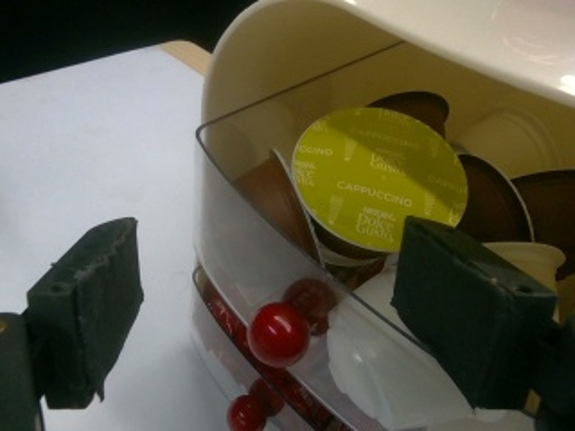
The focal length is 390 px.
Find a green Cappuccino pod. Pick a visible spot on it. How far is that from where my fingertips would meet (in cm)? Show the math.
Where the fingertips would meet: at (262, 238), depth ≈ 11.2 cm
Green Cappuccino pod: at (383, 178), depth ≈ 13.2 cm
Ahead = object depth − fingertip depth = 13.2 − 11.2 = 2.0 cm
Right of the fingertips ≈ 4.3 cm
Down from the fingertips ≈ -1.9 cm
Total distance = √(ahead² + right² + down²) = √(2.0² + 4.3² + (-1.9)²) = 5.1 cm
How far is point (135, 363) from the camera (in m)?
0.23
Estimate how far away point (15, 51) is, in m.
0.55
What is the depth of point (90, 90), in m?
0.43
